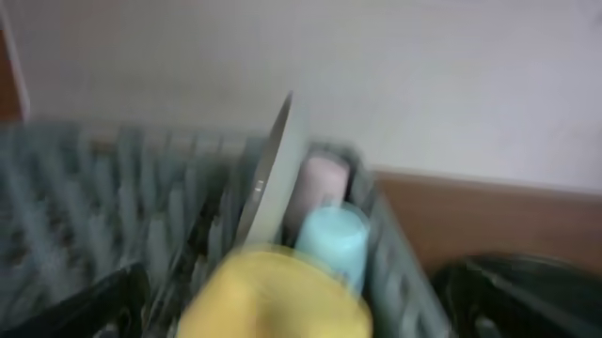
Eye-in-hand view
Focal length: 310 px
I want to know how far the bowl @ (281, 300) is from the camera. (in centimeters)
Around 16.3 cm.
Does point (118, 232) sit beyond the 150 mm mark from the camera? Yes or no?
Yes
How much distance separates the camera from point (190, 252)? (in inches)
Roughly 13.6 in.
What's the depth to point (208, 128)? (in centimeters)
The camera is 62.0 cm from point (208, 128).
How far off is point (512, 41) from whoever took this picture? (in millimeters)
Maybe 534 mm.
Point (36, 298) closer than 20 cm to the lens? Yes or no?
No
